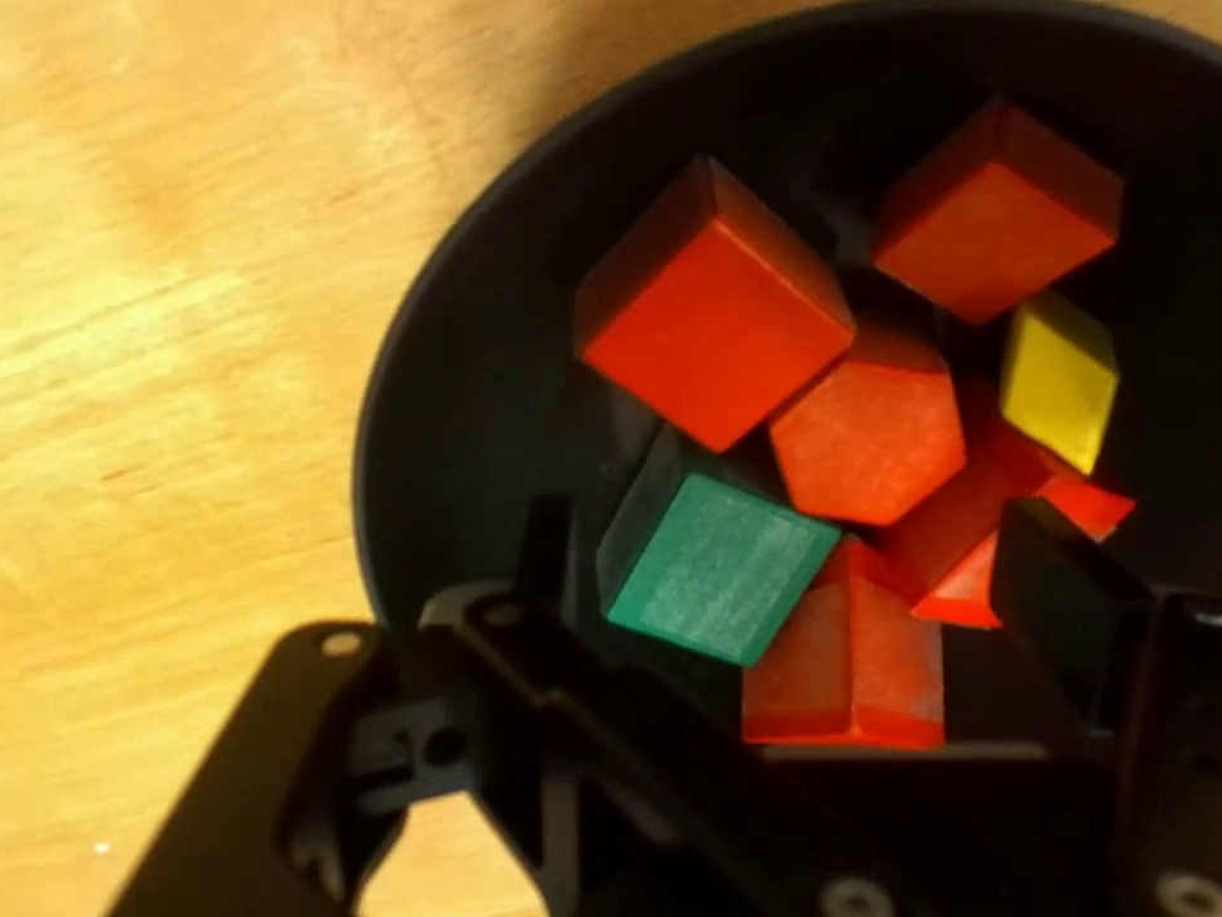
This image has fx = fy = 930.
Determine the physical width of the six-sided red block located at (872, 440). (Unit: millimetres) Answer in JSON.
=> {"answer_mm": 40}
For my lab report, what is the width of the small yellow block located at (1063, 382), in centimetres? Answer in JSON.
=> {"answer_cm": 2.3}
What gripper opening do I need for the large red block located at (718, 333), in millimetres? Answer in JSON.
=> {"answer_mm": 43}
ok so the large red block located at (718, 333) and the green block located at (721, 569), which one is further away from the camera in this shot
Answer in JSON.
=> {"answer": "green block"}
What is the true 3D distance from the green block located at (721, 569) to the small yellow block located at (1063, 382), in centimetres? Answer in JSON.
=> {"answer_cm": 7.6}
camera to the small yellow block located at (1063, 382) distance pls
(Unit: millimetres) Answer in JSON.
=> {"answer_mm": 178}
